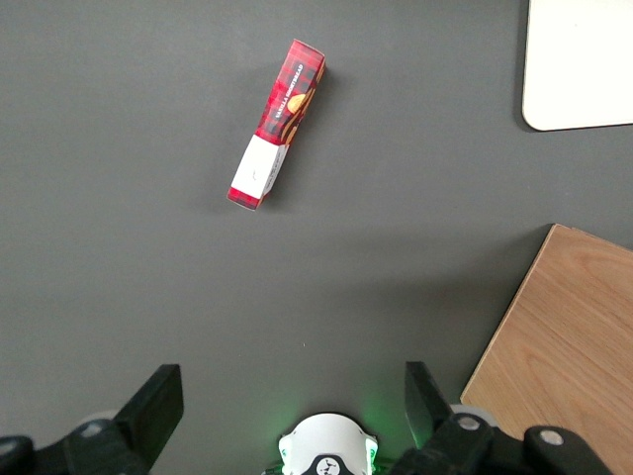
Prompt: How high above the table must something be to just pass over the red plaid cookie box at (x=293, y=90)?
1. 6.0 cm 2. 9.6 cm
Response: 2.

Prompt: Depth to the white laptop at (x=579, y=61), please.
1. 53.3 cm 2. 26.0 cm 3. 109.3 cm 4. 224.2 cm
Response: 1.

